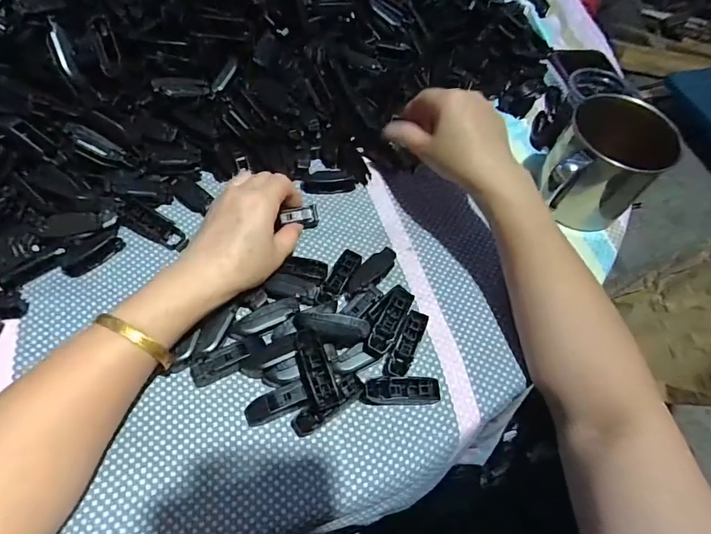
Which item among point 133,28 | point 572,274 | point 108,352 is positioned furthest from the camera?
point 133,28

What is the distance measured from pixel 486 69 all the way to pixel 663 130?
0.22 meters

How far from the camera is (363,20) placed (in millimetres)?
478

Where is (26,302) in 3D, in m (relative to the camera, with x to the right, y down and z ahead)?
(-0.255, 0.028, 0.344)

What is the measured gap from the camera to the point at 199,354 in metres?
0.33

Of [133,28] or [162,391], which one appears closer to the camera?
[162,391]

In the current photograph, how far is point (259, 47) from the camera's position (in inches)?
16.84

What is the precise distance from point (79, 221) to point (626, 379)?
17.61 inches

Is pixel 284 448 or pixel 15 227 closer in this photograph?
pixel 284 448

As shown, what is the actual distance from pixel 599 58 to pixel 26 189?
25.89 inches

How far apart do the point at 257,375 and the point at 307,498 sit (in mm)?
92

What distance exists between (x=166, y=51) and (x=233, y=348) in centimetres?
26.8

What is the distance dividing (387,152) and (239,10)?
0.19 metres

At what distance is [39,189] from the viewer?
1.184ft

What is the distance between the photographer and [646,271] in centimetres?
107.5

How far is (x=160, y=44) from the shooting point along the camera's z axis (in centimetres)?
38.6

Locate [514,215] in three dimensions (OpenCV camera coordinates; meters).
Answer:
(0.121, -0.039, 0.338)

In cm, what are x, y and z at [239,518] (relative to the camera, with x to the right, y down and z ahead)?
(-7.4, 16.2, 28.5)

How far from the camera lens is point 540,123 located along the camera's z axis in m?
0.51

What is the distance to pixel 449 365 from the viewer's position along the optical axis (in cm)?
34.9

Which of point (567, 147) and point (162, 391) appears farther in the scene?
point (567, 147)

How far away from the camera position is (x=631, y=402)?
315 mm

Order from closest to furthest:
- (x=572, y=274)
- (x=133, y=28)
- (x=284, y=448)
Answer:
(x=284, y=448), (x=572, y=274), (x=133, y=28)
